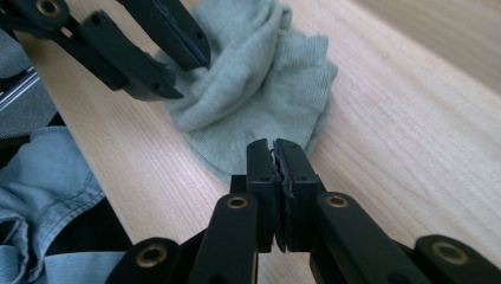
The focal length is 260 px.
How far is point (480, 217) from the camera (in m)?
0.102
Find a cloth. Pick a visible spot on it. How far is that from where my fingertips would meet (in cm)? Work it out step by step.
Where the fingertips would meet: at (270, 156), depth ≈ 11.2 cm
Cloth: at (256, 98), depth ≈ 11.5 cm
Ahead = object depth - fingertip depth = 11.5 - 11.2 = 0.3 cm
Right of the fingertips ≈ -0.6 cm
Down from the fingertips ≈ -2.6 cm
Total distance = √(ahead² + right² + down²) = √(0.3² + (-0.6)² + (-2.6)²) = 2.7 cm
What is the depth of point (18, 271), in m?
0.174
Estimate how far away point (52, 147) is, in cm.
25.7
